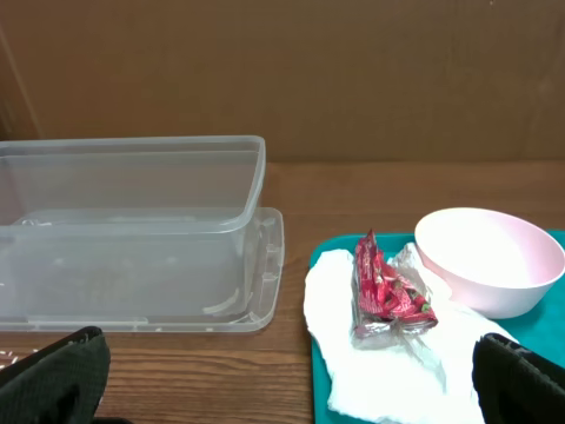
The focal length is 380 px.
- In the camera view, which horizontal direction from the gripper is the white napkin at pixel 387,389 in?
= right
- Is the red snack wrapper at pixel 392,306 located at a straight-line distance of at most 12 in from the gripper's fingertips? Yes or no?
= yes
